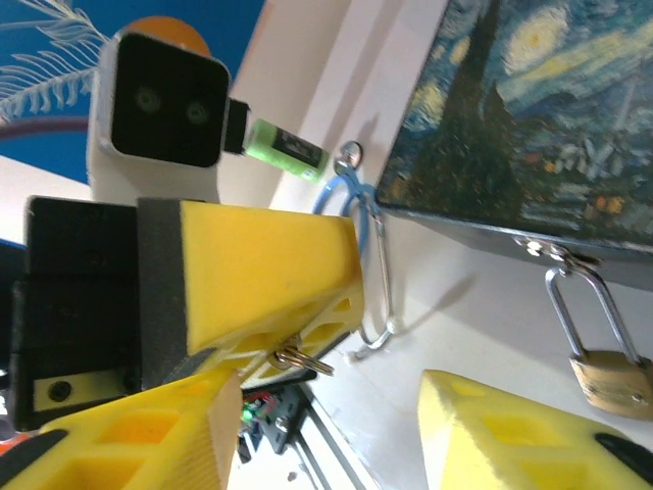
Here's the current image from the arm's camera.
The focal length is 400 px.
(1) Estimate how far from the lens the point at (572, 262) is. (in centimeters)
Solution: around 15.8 centimeters
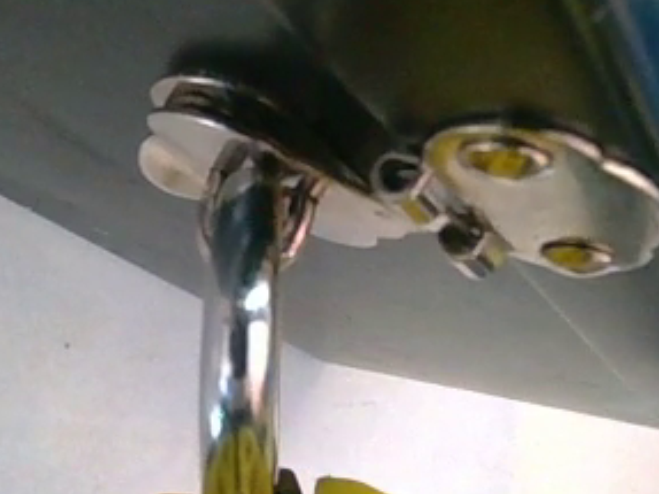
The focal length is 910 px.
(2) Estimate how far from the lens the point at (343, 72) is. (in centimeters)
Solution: around 6.2 centimeters
